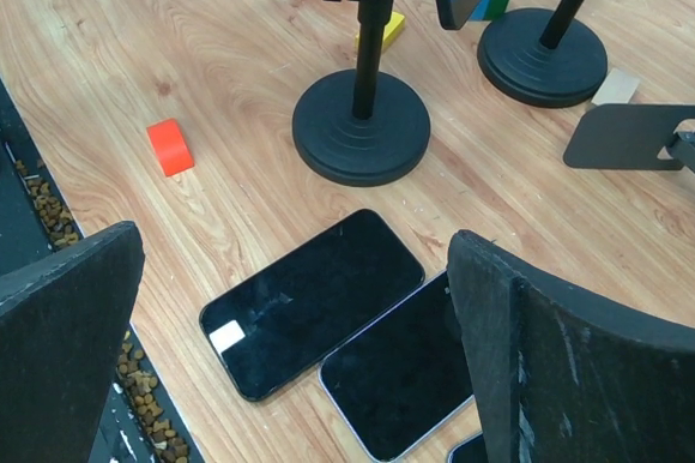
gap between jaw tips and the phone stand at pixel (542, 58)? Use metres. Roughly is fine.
roughly 0.38 m
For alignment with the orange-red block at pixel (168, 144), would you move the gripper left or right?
Looks like left.
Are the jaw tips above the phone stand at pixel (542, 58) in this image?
No.
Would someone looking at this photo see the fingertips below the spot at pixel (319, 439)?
No.
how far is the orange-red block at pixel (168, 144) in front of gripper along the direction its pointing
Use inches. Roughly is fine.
Approximately 8 in.
